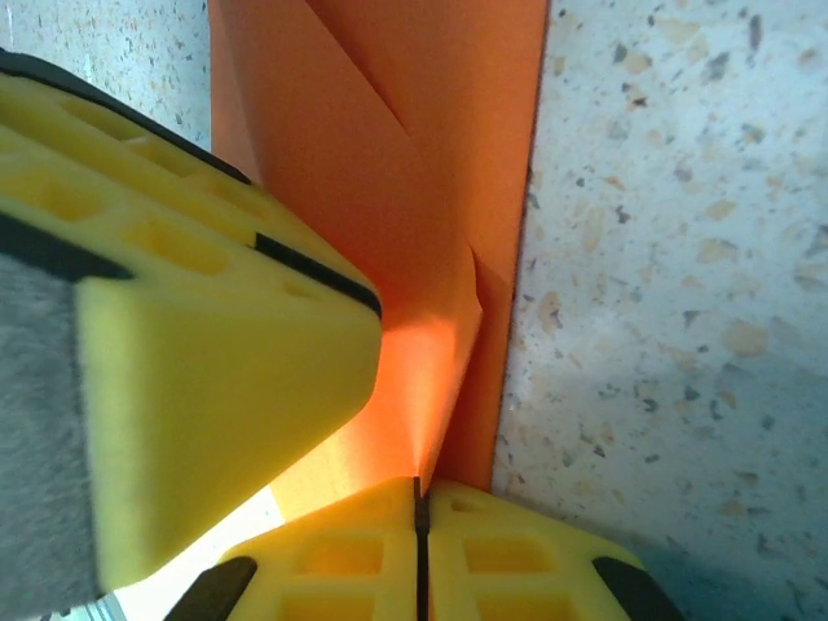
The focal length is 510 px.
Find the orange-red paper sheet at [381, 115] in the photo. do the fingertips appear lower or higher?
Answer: Lower.
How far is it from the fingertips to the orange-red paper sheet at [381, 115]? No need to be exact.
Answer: ~7 centimeters.
